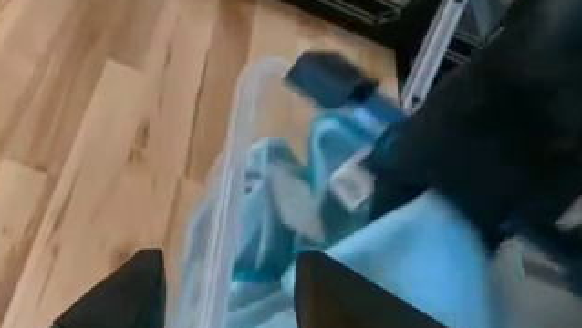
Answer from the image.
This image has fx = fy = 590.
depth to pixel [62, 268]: 0.387 m.
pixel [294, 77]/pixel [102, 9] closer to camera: Pixel [294, 77].
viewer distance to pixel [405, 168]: 0.279 m.
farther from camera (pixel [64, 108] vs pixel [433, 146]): Pixel [64, 108].
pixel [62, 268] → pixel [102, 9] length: 0.283 m.
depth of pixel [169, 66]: 0.556 m.
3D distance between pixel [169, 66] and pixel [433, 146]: 0.347 m.
